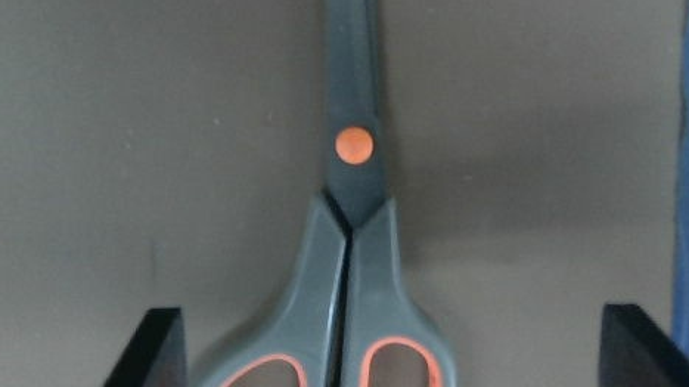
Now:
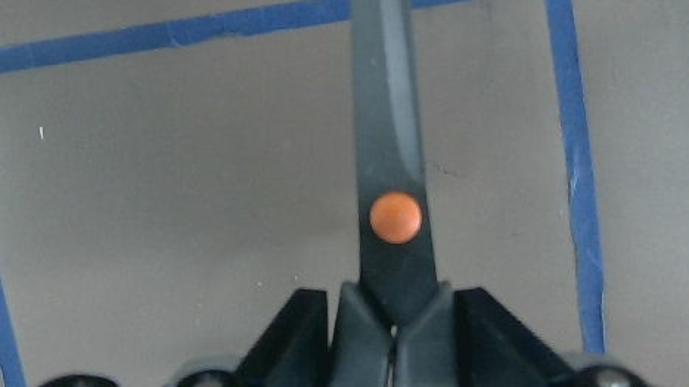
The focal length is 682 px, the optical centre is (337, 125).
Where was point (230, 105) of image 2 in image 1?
out of view
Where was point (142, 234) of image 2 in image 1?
[46, 30]
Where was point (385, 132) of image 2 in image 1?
moved
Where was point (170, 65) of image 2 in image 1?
out of view
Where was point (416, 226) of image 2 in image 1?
moved
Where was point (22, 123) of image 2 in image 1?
out of view
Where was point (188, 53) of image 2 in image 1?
out of view
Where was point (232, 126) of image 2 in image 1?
out of view
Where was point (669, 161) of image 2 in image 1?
out of view
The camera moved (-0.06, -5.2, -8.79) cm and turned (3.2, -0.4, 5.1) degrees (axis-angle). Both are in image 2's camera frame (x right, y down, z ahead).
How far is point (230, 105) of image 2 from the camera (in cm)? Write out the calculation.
Match in image 1: out of view, so can't triangulate
Estimated depth ≈ 26.6 cm
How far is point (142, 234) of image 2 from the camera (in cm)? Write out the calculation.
Match in image 1: (46, 30)
Lens distortion: small
Corrected for the turn = (46, 30) rotated by (-3.2, 0.4, -5.1) degrees = (48, 94)
Shift in y = 94 - 234 = -140 px
Pixels from centre = 94 - 125 = -31 px
Depth = (focal length · move down - pixels from centre · move ahead) / shift = (682 · (-5.2) - (-31) · (-8.79)) / (-140) = (-3546.4 - 272.49) / (-140) = -3818.89 / (-140) = 27.3 cm
